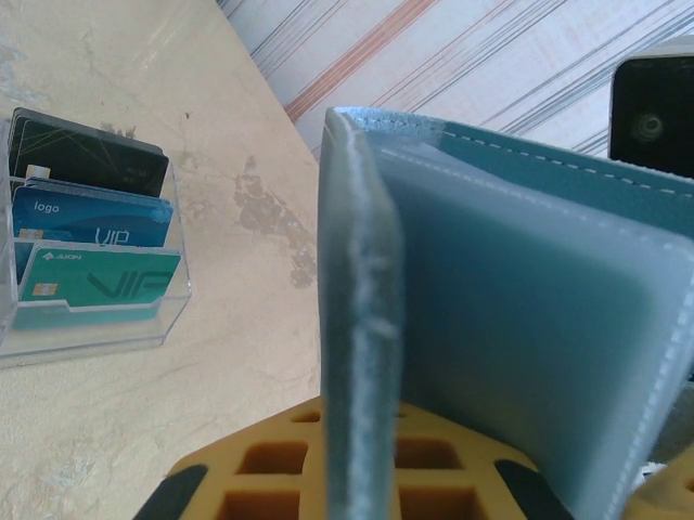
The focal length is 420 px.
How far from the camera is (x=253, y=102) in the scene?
1.897 feet

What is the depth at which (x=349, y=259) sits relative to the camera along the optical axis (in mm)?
52

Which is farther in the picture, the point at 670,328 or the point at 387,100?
the point at 387,100

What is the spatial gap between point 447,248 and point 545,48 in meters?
0.617

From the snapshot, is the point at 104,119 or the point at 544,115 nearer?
the point at 104,119

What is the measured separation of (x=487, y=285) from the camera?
2.50 inches

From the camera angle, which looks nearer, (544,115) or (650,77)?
(650,77)

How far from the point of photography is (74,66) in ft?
1.176

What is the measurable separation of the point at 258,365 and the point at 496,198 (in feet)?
1.100

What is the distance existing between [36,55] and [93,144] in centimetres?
15.7

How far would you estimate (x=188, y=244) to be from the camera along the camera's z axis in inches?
14.44

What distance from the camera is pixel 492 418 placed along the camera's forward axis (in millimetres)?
68

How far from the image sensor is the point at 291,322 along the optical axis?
16.78 inches

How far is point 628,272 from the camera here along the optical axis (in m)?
0.053

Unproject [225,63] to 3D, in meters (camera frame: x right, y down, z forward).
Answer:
(-0.159, -0.262, 0.567)

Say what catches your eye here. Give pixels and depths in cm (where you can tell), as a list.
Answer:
- card holder (510, 326): 6.3 cm
- clear stand (164, 314)
- credit cards (92, 244): 23.8 cm

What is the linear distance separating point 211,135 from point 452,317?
0.455 m

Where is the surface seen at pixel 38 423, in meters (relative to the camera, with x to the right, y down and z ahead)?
(-0.164, 0.089, 0.225)
